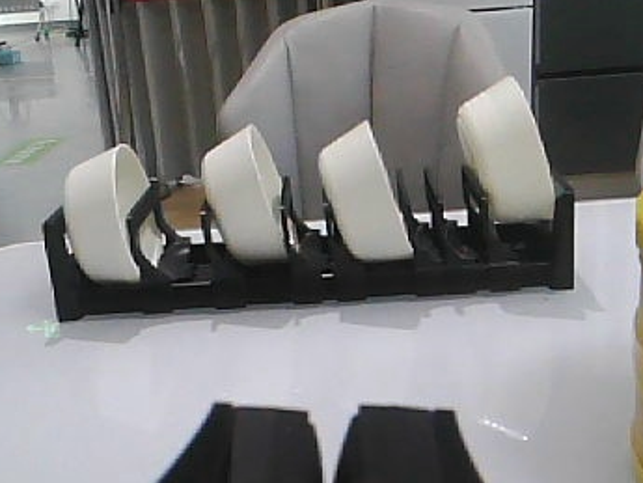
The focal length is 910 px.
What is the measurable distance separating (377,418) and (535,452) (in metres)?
0.398

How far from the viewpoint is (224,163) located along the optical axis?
722mm

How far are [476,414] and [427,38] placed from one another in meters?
1.095

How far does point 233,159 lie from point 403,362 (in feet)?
0.731

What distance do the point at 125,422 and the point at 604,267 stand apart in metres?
0.408

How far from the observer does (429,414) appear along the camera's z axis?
119 mm

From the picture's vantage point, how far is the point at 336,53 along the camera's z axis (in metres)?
1.574

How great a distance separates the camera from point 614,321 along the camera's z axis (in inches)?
25.28

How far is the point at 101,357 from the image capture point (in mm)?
650

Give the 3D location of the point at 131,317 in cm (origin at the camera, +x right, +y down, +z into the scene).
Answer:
(-14.8, 6.0, 71.3)

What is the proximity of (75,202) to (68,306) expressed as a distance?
82 millimetres

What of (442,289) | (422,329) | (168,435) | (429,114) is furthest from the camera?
(429,114)

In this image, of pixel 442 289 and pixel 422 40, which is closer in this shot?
pixel 442 289

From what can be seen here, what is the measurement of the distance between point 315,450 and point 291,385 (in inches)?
18.83

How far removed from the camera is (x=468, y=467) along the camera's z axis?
0.351 ft

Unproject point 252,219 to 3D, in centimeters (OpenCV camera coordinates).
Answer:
(-5.3, -1.7, 70.7)

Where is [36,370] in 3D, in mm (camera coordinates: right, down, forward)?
(-198, 90, 637)

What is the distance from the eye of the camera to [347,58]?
157.7cm

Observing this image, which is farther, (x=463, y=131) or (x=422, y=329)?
(x=463, y=131)

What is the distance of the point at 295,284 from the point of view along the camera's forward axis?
0.708m

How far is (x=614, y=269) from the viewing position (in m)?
0.739

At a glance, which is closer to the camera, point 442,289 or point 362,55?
point 442,289

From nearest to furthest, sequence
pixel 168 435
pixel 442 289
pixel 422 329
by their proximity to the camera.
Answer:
pixel 168 435 < pixel 422 329 < pixel 442 289
